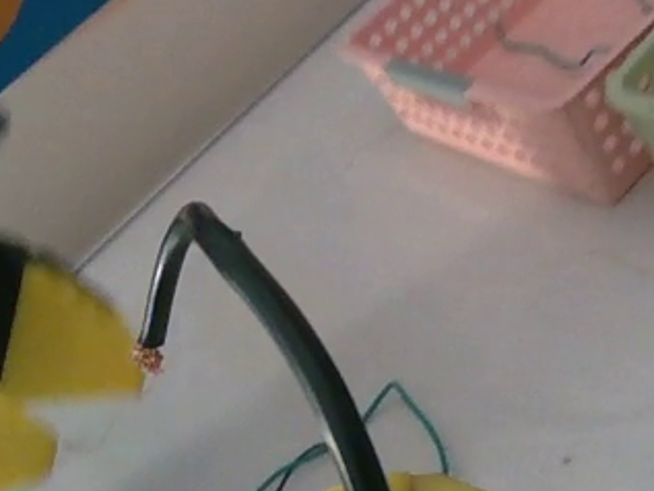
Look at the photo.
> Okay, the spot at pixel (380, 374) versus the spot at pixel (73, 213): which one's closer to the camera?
The spot at pixel (380, 374)
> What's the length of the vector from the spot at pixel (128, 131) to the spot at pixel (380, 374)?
45.8 cm
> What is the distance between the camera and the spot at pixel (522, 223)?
44.8 cm
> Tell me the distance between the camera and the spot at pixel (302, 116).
68.1 cm
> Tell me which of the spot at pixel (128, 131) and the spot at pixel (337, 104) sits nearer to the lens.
The spot at pixel (337, 104)
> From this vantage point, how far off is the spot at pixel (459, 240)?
46.8 cm
